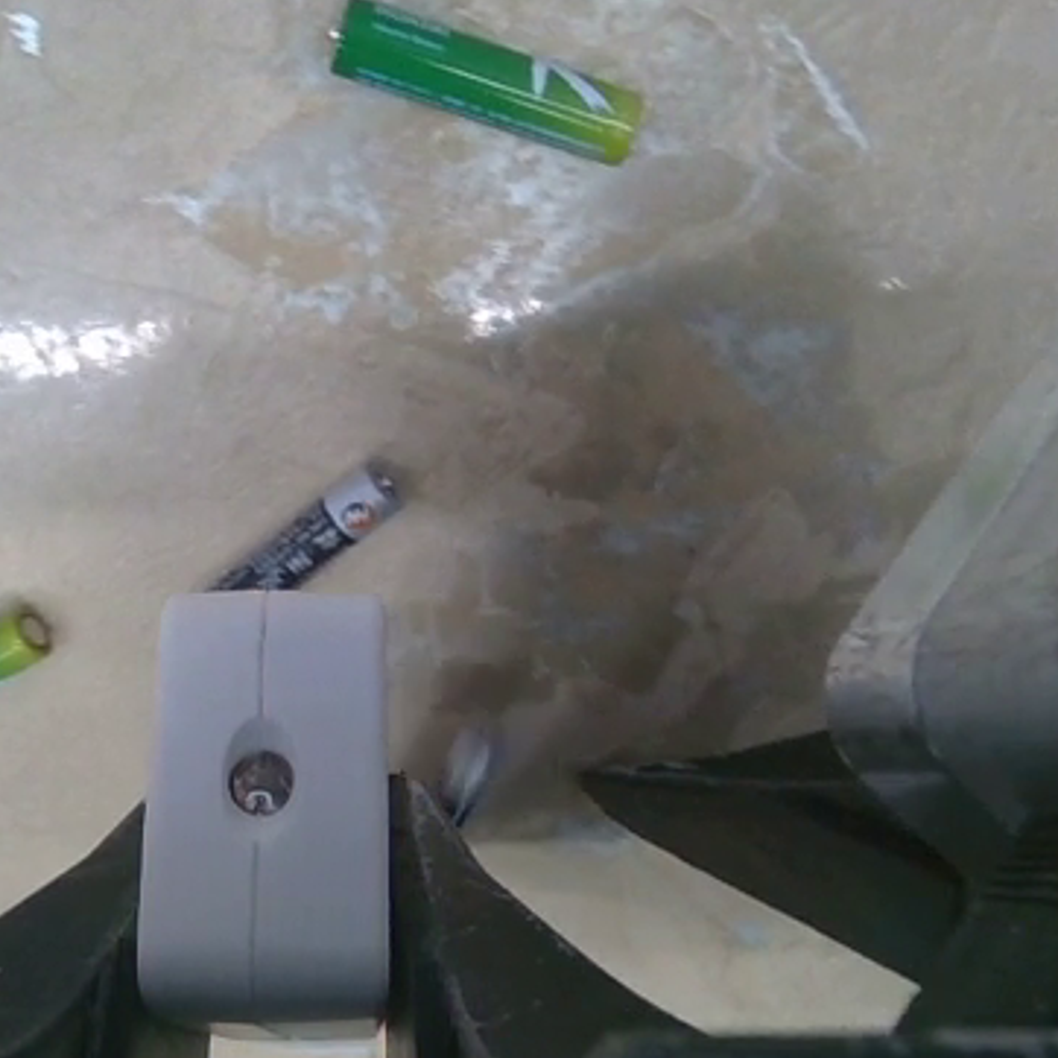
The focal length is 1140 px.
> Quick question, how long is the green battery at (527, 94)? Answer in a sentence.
It's about 43 mm long.
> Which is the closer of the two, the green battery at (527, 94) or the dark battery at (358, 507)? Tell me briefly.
Looks like the green battery.
